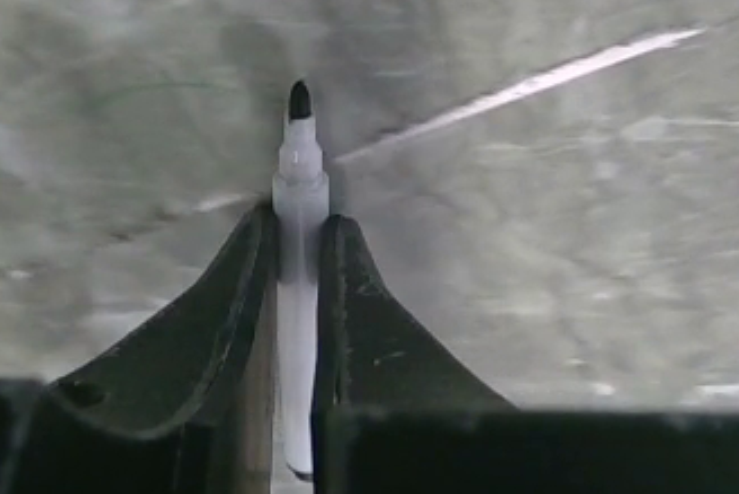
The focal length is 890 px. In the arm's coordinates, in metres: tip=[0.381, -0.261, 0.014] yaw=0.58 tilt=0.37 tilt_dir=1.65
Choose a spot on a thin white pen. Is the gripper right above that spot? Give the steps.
Thin white pen: pixel (303, 186)
Going straight down, the gripper lands at: (303, 219)
Gap right in the image ≈ -0.001 m
Gap up in the image ≈ 0.010 m
Image right, in the arm's axes = (cos(yaw), sin(yaw)) = (cos(0.58), sin(0.58)) = (0.836, 0.548)
Image up, in the arm's axes = (-sin(yaw), cos(yaw)) = (-0.548, 0.836)
Move = gap right × image right + gap up × image up = -0.001 × (0.836, 0.548) + 0.010 × (-0.548, 0.836) = (-0.006, 0.008) m
New position = tip + move = (0.381, -0.261) + (-0.006, 0.008) = (0.375, -0.253) m
Distance to move = √((-0.006)² + 0.008²) = 0.010 m
Lined up (within 0.02 m)? 0.010 < 0.02, so yes
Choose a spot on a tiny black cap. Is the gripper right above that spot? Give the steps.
Tiny black cap: pixel (303, 111)
Going straight down, the gripper lands at: (303, 219)
Gap right in the image ≈ 0.000 m
Gap up in the image ≈ 0.023 m
Image right, in the arm's axes = (cos(yaw), sin(yaw)) = (cos(0.58), sin(0.58)) = (0.836, 0.548)
Image up, in the arm's axes = (-sin(yaw), cos(yaw)) = (-0.548, 0.836)
Move = gap right × image right + gap up × image up = 0.000 × (0.836, 0.548) + 0.023 × (-0.548, 0.836) = (-0.013, 0.019) m
New position = tip + move = (0.381, -0.261) + (-0.013, 0.019) = (0.368, -0.242) m
Distance to move = √((-0.013)² + 0.019²) = 0.023 m
Lined up (within 0.02 m)? 0.023 ≥ 0.02, so no
